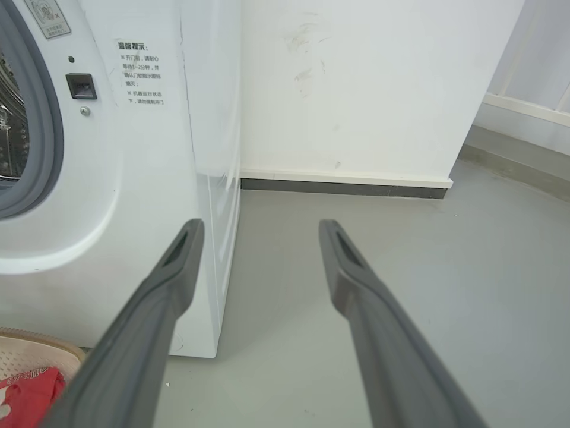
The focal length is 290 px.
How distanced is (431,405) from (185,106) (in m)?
0.26

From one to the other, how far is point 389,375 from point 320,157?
3.004 ft

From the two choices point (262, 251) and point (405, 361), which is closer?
point (405, 361)

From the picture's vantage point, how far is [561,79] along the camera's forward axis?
1.21m

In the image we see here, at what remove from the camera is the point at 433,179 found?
3.291 ft

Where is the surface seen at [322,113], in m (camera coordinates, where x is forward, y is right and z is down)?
(0.869, 0.109, -0.296)

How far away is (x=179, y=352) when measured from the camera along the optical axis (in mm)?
506

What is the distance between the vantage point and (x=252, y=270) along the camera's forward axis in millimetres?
731

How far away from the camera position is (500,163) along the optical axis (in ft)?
4.06

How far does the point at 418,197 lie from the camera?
3.457ft

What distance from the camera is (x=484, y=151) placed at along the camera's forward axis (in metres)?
1.27

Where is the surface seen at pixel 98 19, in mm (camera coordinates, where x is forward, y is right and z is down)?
(201, -139, -145)

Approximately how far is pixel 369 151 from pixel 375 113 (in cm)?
12.0

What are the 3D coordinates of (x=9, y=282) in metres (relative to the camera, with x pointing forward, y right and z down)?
(0.379, -0.397, 0.099)

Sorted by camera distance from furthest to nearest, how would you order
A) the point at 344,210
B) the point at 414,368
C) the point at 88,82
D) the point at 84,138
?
the point at 344,210, the point at 84,138, the point at 88,82, the point at 414,368

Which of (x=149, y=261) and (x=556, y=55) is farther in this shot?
(x=556, y=55)

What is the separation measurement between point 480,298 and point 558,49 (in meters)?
1.13

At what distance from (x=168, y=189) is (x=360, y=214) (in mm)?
749

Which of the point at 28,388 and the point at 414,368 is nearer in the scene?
the point at 414,368

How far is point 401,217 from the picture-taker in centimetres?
95.8

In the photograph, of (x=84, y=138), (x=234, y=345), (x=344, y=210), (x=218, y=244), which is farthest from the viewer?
(x=344, y=210)

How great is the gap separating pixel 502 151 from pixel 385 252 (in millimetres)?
851

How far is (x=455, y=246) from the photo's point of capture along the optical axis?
2.843 ft
